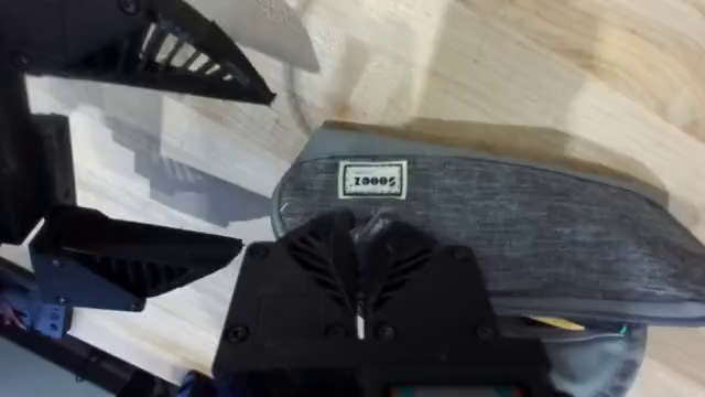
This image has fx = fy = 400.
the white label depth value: 0.219 meters
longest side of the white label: 0.038 meters
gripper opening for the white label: 0.020 meters
